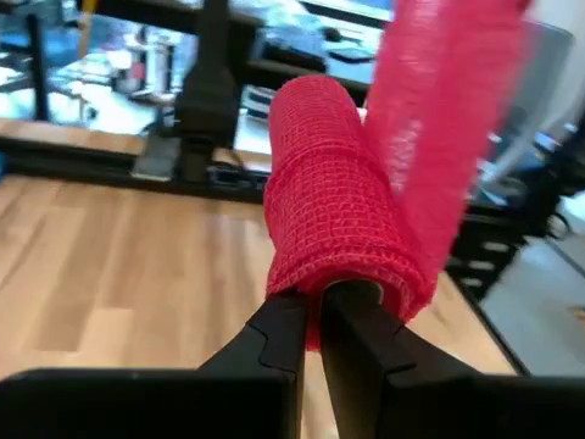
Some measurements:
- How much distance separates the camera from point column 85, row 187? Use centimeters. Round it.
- Its depth is about 53 cm.
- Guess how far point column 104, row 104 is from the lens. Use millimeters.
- Estimated at 2669 mm.
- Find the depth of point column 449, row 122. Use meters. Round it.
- About 0.12 m.
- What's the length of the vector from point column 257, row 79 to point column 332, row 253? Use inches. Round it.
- My estimate is 33 in.
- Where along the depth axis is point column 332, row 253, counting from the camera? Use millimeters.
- About 96 mm.
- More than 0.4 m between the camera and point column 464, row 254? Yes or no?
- Yes
